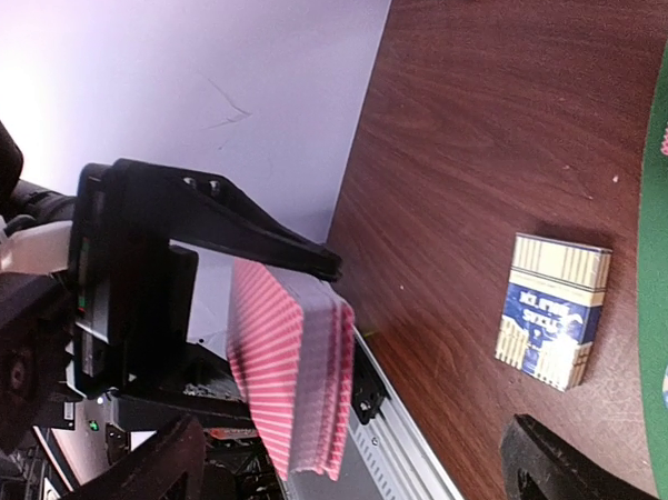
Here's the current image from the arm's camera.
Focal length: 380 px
Measured from the camera, pixel (295, 158) is 56 cm away.
Of pixel (595, 293) and pixel (90, 329), the more remote from the camera is pixel (595, 293).
How much farther pixel (429, 476) is than pixel (517, 266) from the camera: 9 cm.
Seen from the camera, pixel (266, 296) lies at a depth of 12 cm.
Measured from the camera, pixel (396, 197) is 41 cm away.
A string stretched from pixel (90, 329) to pixel (266, 296) would measure 7 cm.
